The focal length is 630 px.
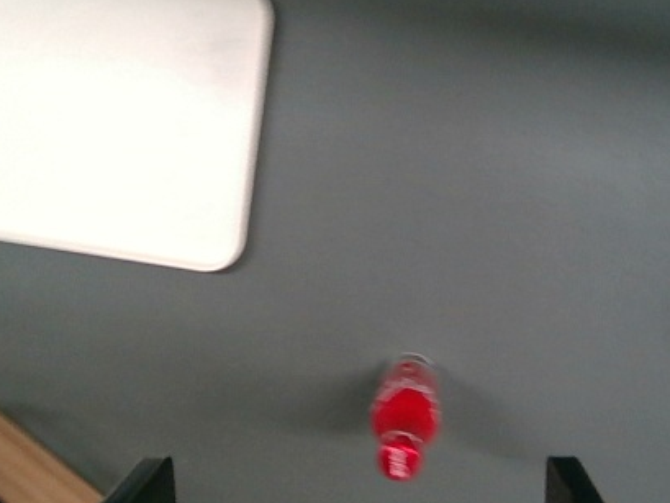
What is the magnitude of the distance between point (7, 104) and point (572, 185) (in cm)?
54.5

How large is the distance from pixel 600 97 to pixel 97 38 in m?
0.473

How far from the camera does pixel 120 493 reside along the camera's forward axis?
0.129 m

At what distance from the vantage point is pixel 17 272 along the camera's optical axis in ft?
2.143

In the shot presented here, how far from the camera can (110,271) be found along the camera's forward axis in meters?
0.639

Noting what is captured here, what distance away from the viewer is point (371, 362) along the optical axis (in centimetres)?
61.1

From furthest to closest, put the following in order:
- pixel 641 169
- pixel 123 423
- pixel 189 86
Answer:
pixel 123 423
pixel 189 86
pixel 641 169

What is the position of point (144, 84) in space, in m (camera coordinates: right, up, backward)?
(-0.178, 0.158, -0.614)

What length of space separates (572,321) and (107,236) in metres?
0.455

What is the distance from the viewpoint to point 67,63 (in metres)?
0.623

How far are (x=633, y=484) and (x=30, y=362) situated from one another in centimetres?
61.0

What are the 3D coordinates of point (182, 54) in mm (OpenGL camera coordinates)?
(-141, 185, -606)

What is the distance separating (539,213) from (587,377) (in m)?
0.164

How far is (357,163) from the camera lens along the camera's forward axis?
594 millimetres

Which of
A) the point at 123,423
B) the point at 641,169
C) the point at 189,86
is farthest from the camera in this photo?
the point at 123,423

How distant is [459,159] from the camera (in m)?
0.579

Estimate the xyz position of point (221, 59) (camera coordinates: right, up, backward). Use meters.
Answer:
(-0.104, 0.179, -0.601)

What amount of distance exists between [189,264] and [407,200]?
219 millimetres

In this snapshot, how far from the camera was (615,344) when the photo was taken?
0.575m

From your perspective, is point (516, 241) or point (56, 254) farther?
point (56, 254)

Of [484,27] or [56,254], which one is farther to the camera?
[56,254]

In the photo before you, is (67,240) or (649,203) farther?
(67,240)

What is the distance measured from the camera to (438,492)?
614 mm
